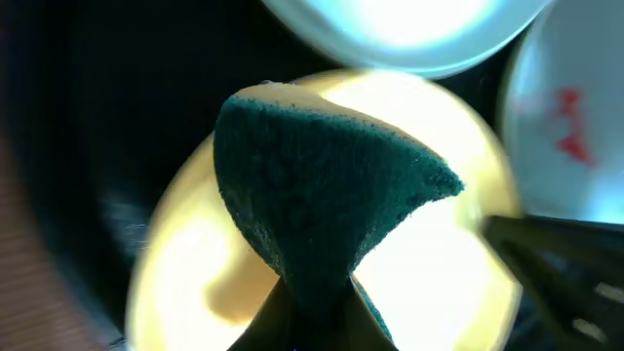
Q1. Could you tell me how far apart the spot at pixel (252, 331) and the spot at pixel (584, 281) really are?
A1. 15.8 centimetres

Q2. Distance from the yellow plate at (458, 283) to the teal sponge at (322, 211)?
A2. 14.2 centimetres

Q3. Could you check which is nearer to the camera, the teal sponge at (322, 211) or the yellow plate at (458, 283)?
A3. The teal sponge

